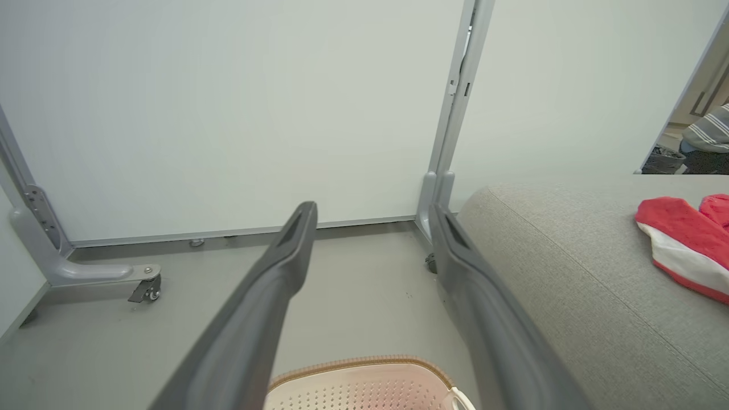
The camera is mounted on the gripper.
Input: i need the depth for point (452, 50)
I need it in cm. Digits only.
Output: 69.5
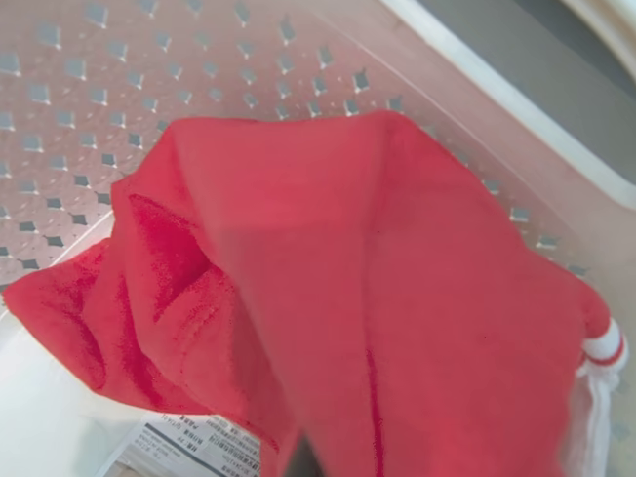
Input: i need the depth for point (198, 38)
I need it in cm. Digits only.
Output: 14.6
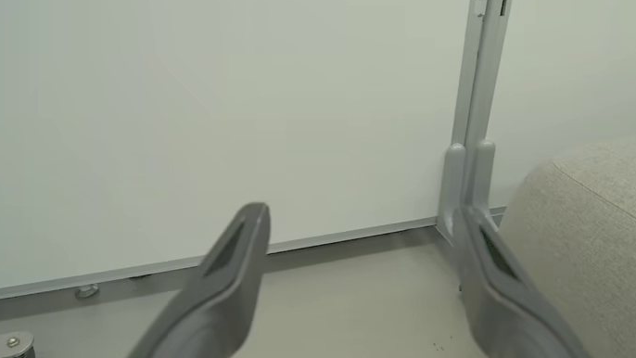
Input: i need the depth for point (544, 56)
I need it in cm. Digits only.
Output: 80.8
